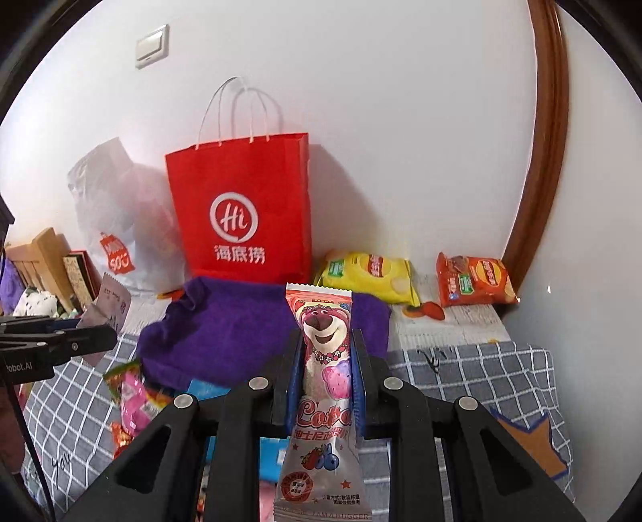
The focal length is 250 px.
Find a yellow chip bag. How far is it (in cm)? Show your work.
Position in the image: (368, 276)
Edges: (319, 269), (413, 284)
Apparent size = √((413 - 319)² + (284 - 269)²) = 95 px
Real size ≈ 17.4 cm
Depth = focal length · real size / apparent size = 250 · 17.4 / 95 = 45.8 cm
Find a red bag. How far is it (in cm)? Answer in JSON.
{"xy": [245, 212], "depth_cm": 35.1}
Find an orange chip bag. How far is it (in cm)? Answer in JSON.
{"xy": [473, 281], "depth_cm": 43.0}
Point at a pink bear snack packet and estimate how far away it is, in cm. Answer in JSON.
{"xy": [325, 342], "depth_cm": 10.5}
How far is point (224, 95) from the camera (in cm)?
32.4
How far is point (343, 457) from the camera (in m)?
0.07
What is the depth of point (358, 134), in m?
0.37
